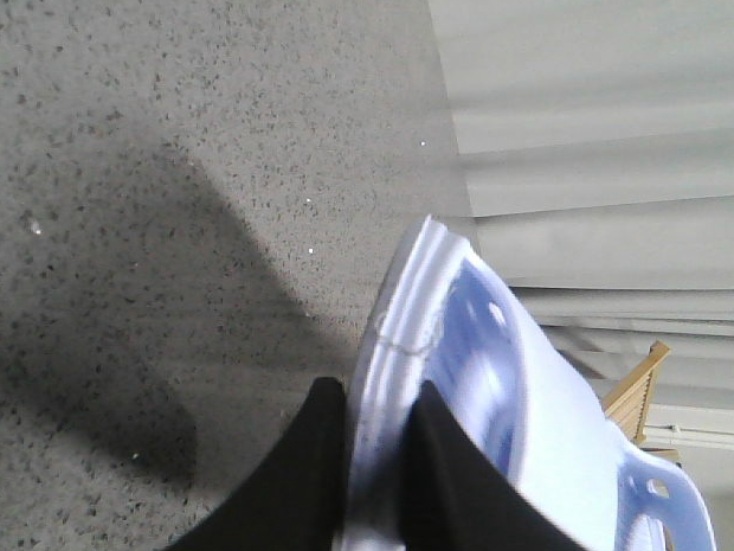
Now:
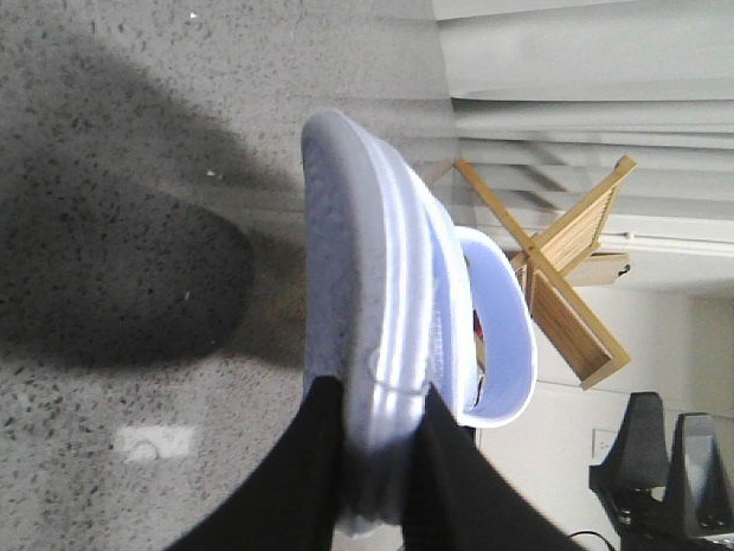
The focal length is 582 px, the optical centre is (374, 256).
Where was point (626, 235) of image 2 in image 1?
[672, 428]
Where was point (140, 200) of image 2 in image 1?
[263, 320]
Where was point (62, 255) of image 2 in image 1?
[215, 350]
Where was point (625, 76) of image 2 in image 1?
[647, 267]
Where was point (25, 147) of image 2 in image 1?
[208, 269]
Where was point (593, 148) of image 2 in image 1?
[626, 335]
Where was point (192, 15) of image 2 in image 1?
[307, 196]
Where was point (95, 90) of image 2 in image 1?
[248, 238]
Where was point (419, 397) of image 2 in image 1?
moved
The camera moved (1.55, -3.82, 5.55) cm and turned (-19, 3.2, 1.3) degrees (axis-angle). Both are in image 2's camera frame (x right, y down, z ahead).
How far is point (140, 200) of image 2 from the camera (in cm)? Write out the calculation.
Match in image 1: (263, 320)
Lens distortion: small
With the camera's turn undone = (263, 320) rotated by (19, -3.2, -1.3) degrees = (226, 127)
Parallax in x = 226 - 140 = 86 px
Pixels from centre = 226 - 374 = -148 px
Depth = (focal length * move right - pixels from centre * move ahead) / parallax = (582 * 1.55 - (-148) * 5.55) / 86 = (902.1 - (-821.4)) / 86 = 1723.5 / 86 = 20.0 cm
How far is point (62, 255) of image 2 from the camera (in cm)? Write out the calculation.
Match in image 1: (215, 350)
Lens distortion: small
With the camera's turn undone = (215, 350) rotated by (19, -3.2, -1.3) degrees = (179, 159)
Parallax in x = 179 - 62 = 117 px
Pixels from centre = 179 - 374 = -195 px
Depth = (focal length * move right - pixels from centre * move ahead) / parallax = (582 * 1.55 - (-195) * 5.55) / 117 = (902.1 - (-1082.25)) / 117 = 1984.35 / 117 = 17.0 cm
